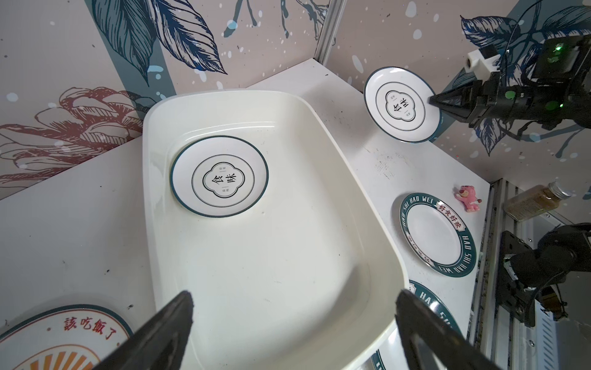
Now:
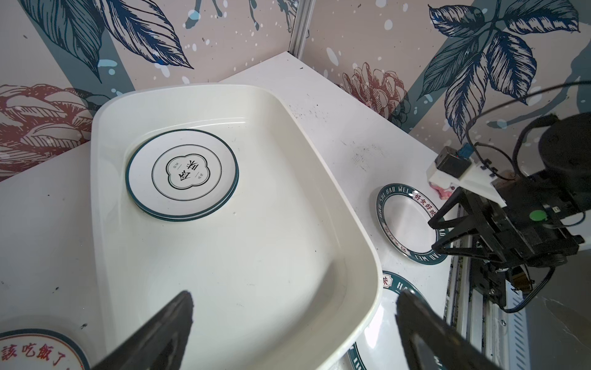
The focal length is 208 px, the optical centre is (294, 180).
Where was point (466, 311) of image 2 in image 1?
[491, 328]
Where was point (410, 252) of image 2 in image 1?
[434, 263]
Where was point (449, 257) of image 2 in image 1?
[474, 271]
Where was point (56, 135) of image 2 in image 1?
[108, 132]
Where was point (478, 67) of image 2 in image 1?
[511, 79]
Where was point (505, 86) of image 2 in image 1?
hidden
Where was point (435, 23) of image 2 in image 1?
[467, 34]
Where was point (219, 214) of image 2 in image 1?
[249, 213]
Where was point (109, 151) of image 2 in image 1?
[155, 149]
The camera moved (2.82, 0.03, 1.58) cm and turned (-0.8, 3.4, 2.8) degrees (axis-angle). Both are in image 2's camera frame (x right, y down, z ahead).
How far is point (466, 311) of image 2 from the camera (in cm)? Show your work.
Match in image 1: (491, 328)
Lens distortion: small, but non-square pixels can throw off triangulation
Estimated depth ~ 40.0 cm
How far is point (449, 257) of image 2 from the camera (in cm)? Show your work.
Match in image 1: (474, 271)
Lens distortion: small
Without the rotation = (474, 271) rotated by (0.8, -3.4, -2.8) degrees = (456, 255)
Disparity in x = 456 - 449 = 7 px, too small to triangulate
Estimated depth ~ 45.7 cm
